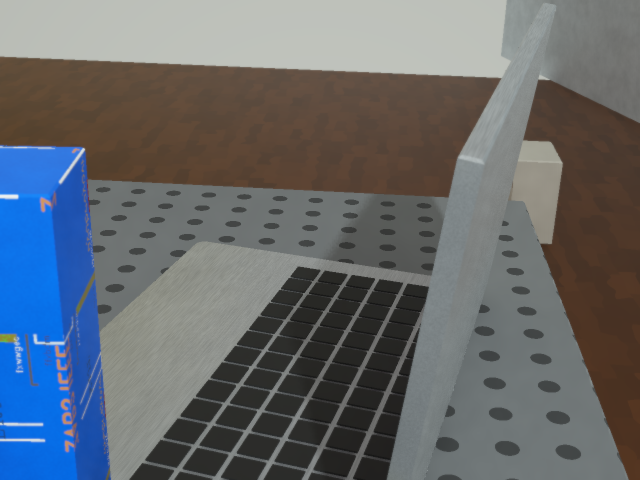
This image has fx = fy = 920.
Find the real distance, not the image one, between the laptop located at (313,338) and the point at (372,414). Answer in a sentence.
The point at (372,414) lies at a distance from the laptop located at (313,338) of about 8.2 centimetres.
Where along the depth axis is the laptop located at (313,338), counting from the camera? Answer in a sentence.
The range from the camera to the laptop located at (313,338) is 53.4 centimetres.
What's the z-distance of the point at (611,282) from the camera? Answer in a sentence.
The camera sees the point at (611,282) at a depth of 255.0 centimetres.
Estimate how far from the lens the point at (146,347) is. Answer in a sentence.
The camera sees the point at (146,347) at a depth of 52.2 centimetres.
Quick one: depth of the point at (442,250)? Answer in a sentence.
The image puts the point at (442,250) at a depth of 27.8 centimetres.
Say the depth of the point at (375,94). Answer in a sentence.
The point at (375,94) lies at roughly 439.1 centimetres from the camera.
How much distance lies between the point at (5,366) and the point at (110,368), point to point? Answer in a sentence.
The Euclidean distance from the point at (5,366) to the point at (110,368) measures 22.4 centimetres.
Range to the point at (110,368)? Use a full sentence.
The distance from the camera to the point at (110,368) comes out to 50.0 centimetres.
